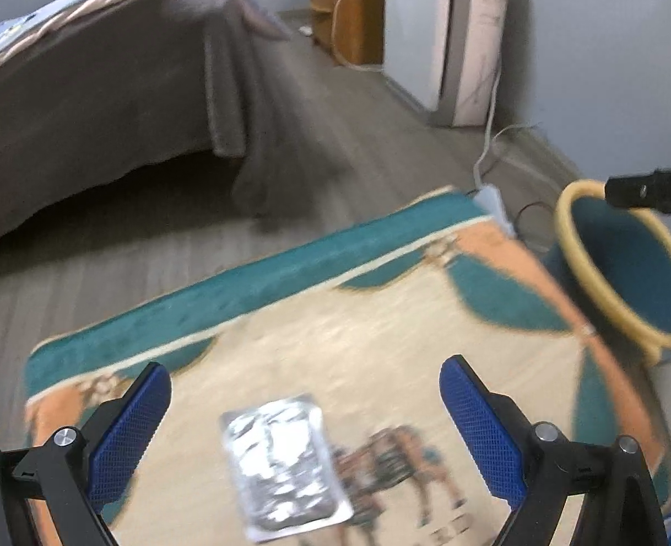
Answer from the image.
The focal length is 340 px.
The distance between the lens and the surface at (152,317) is 25.8 cm.
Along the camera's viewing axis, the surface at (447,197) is 36.2 cm out.
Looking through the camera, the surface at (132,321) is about 25.4 cm away.
